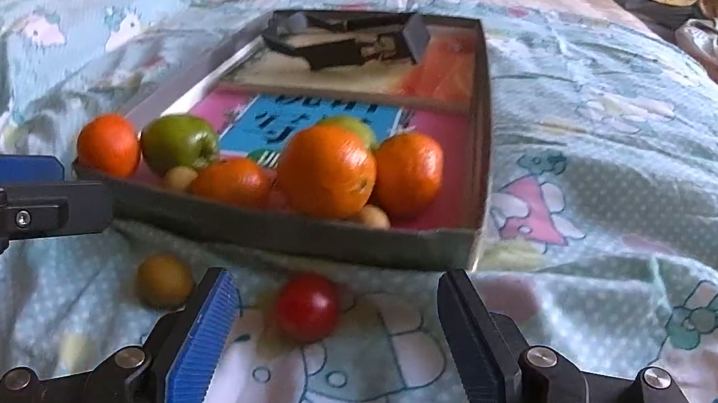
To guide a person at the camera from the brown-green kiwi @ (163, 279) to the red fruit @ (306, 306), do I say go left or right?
right

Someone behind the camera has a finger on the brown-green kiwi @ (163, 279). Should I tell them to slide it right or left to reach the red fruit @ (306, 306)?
right

